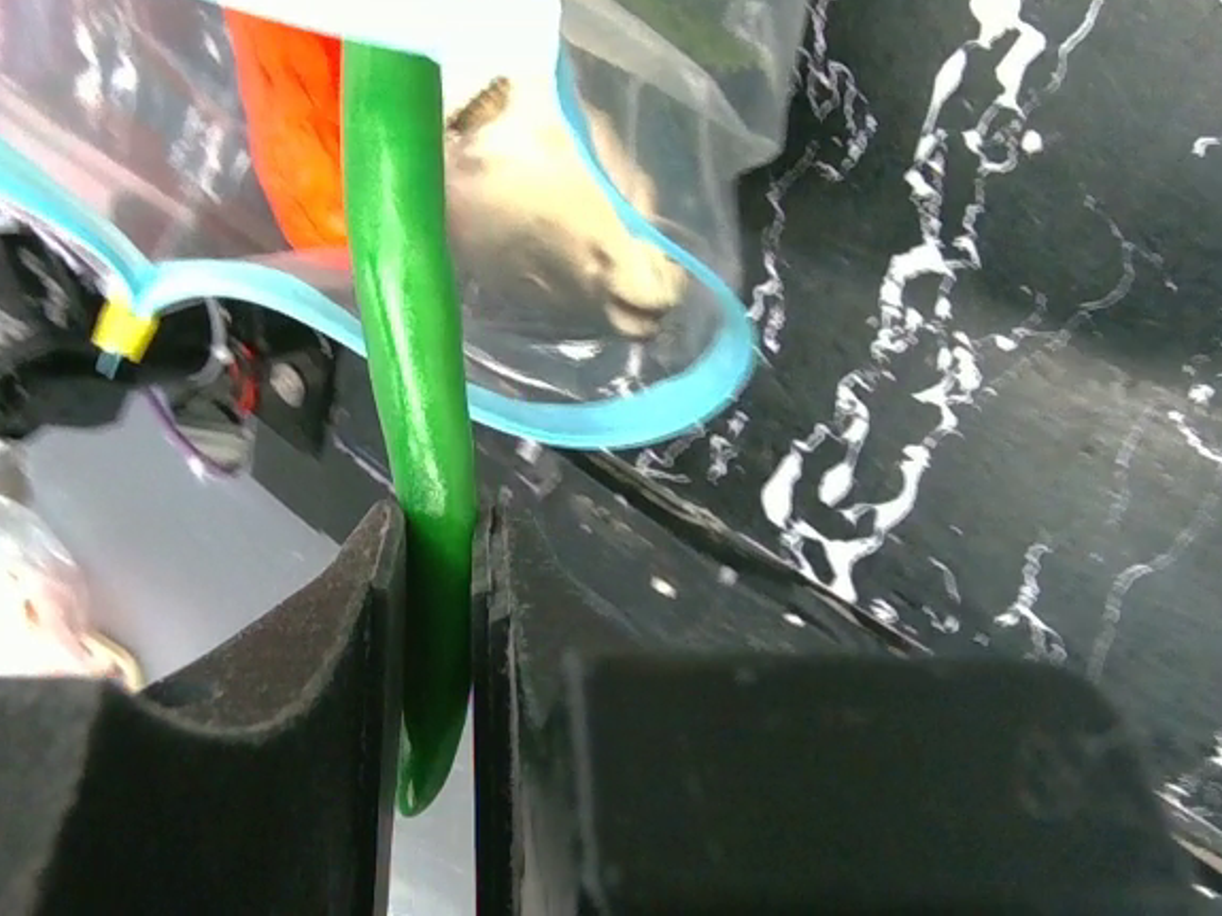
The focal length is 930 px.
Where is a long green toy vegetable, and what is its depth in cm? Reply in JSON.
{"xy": [406, 287], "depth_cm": 12.5}
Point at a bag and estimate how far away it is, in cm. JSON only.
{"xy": [156, 13], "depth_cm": 46.4}
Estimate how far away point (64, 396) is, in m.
0.403
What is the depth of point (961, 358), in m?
0.253
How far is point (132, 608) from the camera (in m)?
0.671
